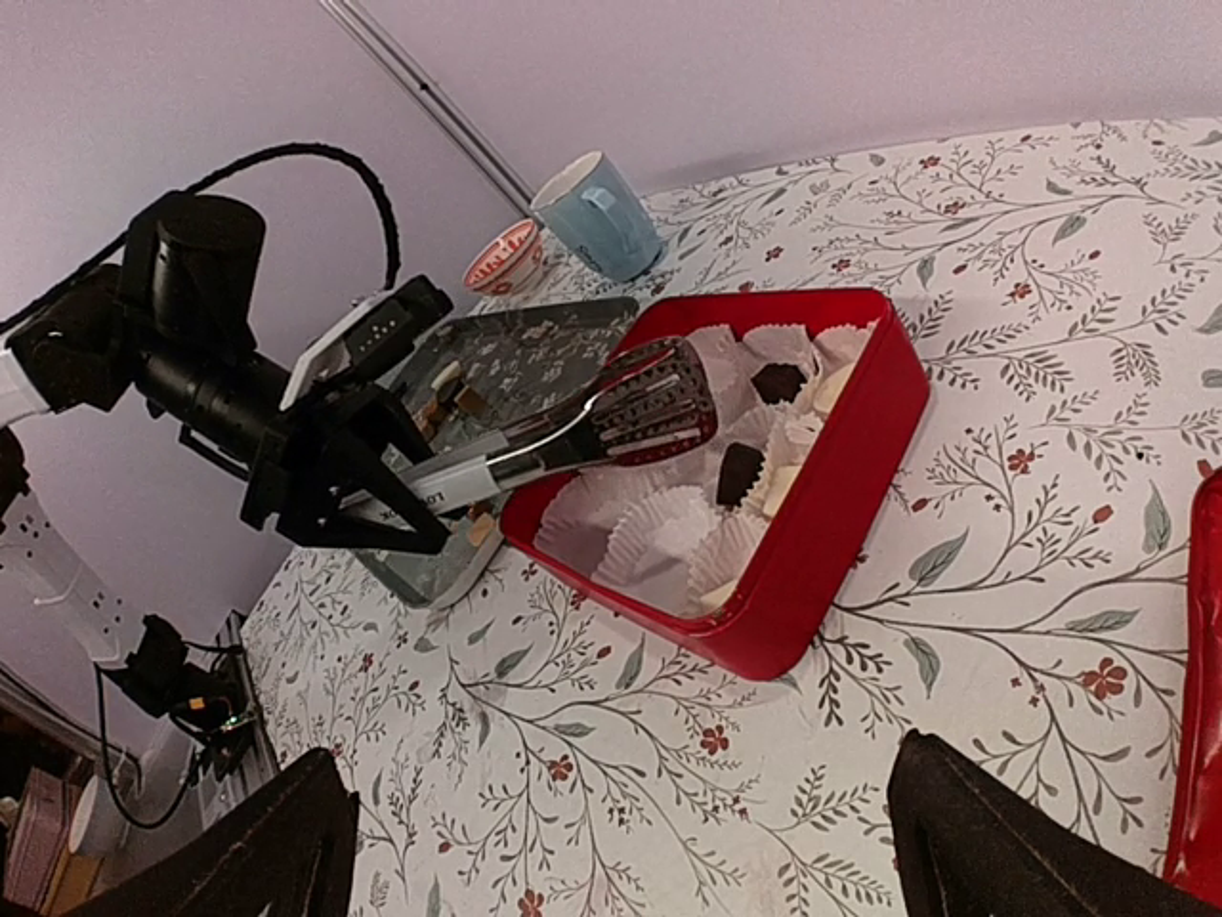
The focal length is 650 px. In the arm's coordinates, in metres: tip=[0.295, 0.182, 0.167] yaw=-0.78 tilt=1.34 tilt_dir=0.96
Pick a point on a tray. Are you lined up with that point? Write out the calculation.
Tray: pixel (760, 631)
Going straight down, the gripper lands at: (891, 882)
Error right in the image ≈ -0.021 m
Error up in the image ≈ 0.101 m
Image right, in the arm's axes = (cos(yaw), sin(yaw)) = (cos(-0.78), sin(-0.78)) = (0.711, -0.703)
Image up, in the arm's axes = (-sin(yaw), cos(yaw)) = (0.703, 0.711)
Move = error right × image right + error up × image up = -0.021 × (0.711, -0.703) + 0.101 × (0.703, 0.711) = (0.056, 0.087) m
Target = tip + move = (0.295, 0.182) + (0.056, 0.087) = (0.351, 0.269) m
Distance to move = √(0.056² + 0.087²) = 0.103 m
Lined up (within 0.02 m)? 0.103 ≥ 0.02, so no
